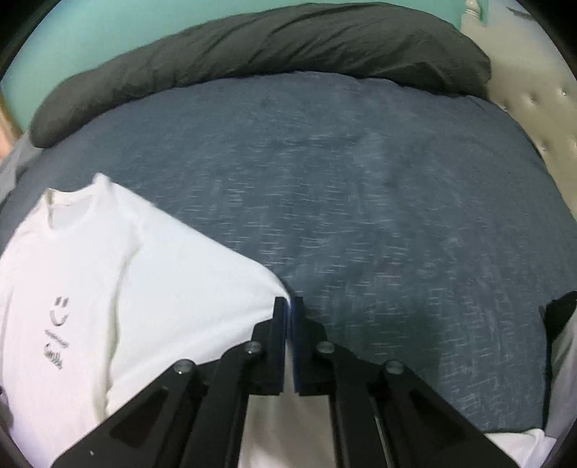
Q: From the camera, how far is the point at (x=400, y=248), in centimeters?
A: about 17.2 cm
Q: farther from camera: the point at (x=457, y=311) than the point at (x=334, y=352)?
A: yes
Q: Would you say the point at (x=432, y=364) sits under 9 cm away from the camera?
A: no
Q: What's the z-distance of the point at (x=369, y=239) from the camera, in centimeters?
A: about 17.8 cm
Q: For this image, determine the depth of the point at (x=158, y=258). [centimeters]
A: about 17.3 cm
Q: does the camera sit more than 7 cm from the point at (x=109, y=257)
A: yes
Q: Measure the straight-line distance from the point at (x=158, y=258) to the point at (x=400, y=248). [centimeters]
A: about 21.0 cm
